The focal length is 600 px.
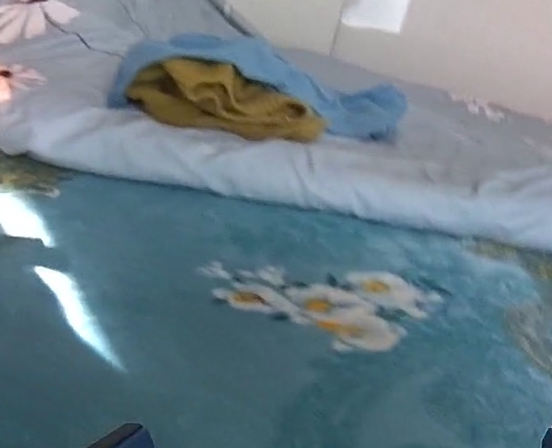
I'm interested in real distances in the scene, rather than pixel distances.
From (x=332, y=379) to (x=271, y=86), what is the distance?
1.527 feet

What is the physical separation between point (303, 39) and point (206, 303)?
150.4 cm

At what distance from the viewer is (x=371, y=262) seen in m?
0.622

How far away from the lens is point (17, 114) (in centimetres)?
69.0

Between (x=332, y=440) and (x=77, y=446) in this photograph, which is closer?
(x=77, y=446)

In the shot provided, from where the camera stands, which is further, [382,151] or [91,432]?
[382,151]

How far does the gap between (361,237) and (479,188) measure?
0.170m

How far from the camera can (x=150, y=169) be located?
689 mm

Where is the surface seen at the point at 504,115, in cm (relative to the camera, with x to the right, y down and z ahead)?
(58.0, -29.1, 146.4)

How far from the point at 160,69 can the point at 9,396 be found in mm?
502

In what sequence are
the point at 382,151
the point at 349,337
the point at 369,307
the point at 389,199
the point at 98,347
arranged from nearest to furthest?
the point at 98,347, the point at 349,337, the point at 369,307, the point at 389,199, the point at 382,151

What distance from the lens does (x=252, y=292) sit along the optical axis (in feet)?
1.740

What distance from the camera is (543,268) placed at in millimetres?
693

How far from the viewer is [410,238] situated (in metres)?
0.696

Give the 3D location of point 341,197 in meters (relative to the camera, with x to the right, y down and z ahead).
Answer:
(0.076, -0.032, 0.699)

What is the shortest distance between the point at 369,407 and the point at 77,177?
17.58 inches

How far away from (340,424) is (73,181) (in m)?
0.442

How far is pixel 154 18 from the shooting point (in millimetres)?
1157

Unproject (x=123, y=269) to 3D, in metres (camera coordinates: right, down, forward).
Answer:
(-0.135, 0.038, 0.521)

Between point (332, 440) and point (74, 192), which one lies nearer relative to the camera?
point (332, 440)

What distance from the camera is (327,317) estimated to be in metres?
0.508

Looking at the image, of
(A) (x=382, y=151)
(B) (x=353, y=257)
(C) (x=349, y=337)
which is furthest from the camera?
(A) (x=382, y=151)

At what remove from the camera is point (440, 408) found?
16.23 inches
